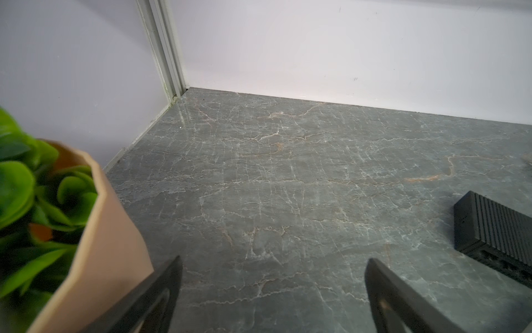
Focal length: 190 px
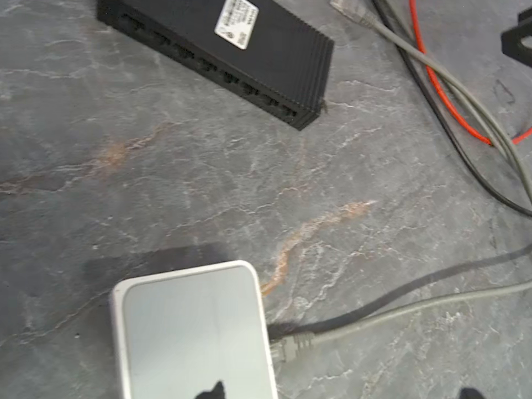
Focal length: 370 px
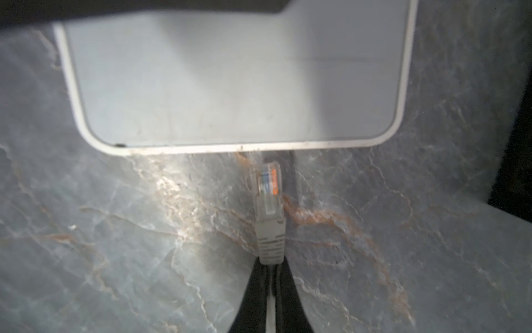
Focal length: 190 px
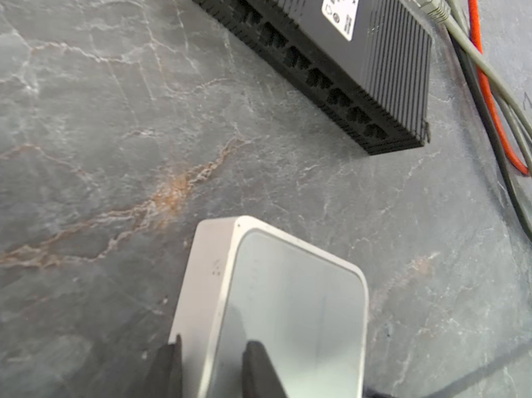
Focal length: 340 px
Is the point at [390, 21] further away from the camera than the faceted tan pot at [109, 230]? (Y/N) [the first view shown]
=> Y.
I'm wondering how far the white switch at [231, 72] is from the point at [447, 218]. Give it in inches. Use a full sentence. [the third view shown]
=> The distance from the point at [447, 218] to the white switch at [231, 72] is 5.1in.
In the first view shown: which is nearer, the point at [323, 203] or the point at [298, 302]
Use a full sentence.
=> For the point at [323, 203] versus the point at [298, 302], closer to the camera is the point at [298, 302].
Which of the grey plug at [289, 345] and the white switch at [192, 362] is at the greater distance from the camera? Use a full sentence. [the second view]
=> Out of the grey plug at [289, 345] and the white switch at [192, 362], the one further from the camera is the grey plug.
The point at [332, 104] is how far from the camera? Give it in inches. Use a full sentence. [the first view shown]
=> The camera is separated from the point at [332, 104] by 15.6in.
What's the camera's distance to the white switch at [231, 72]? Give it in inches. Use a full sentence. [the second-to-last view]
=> The distance from the camera to the white switch at [231, 72] comes out to 2.9in.
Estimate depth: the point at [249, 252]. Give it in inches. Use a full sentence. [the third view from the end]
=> From where the picture was taken, the point at [249, 252] is about 9.4in away.
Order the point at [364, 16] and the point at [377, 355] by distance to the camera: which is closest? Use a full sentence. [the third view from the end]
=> Between the point at [377, 355] and the point at [364, 16], the nearer to the camera turns out to be the point at [377, 355].
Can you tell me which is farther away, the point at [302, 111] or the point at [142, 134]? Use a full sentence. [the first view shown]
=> Given the point at [302, 111] and the point at [142, 134], the farther one from the lens is the point at [302, 111].
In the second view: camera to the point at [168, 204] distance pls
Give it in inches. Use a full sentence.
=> Measured from the camera, the point at [168, 204] is 8.9in away.
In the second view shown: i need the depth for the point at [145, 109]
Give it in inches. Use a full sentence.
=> The point at [145, 109] appears at a camera distance of 9.3in.
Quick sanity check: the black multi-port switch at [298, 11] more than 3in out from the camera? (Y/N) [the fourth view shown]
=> Y.
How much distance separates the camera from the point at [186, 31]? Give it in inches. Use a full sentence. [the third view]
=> By my estimate, the point at [186, 31] is 2.7in from the camera.
